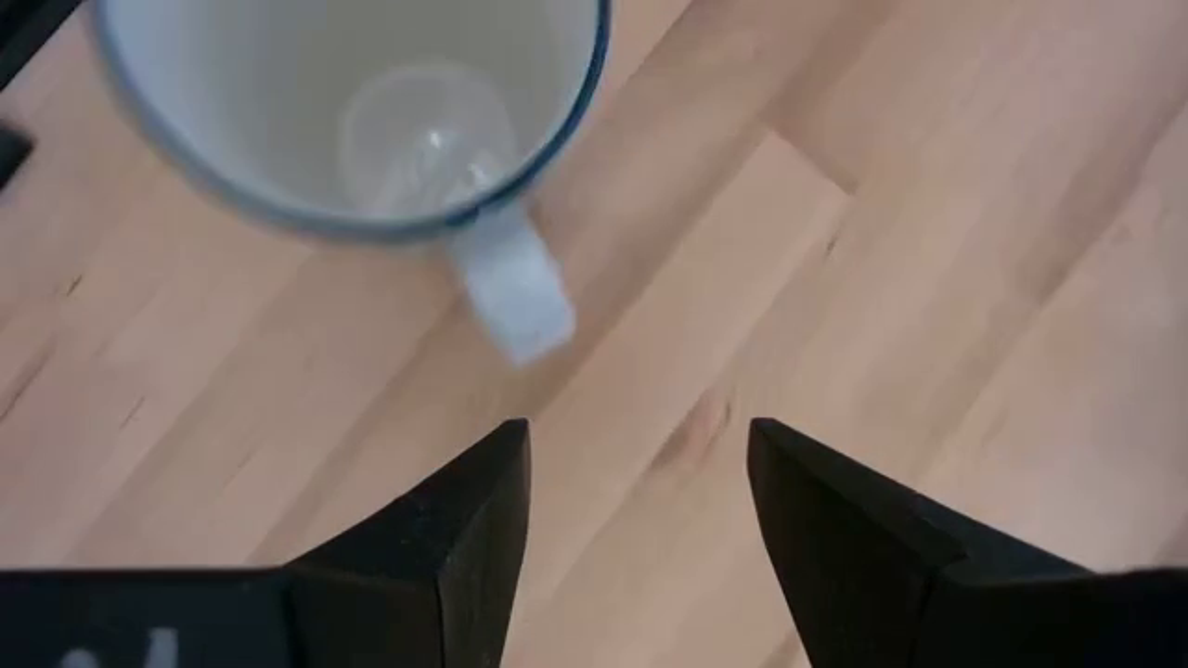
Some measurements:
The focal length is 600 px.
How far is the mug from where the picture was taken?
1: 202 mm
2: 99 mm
1
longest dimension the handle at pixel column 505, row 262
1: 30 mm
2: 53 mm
1
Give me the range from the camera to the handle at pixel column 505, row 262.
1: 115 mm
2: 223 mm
1
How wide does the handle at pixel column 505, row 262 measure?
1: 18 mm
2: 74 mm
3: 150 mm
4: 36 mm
1
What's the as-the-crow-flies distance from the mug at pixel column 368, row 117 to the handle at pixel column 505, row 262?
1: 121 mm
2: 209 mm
1
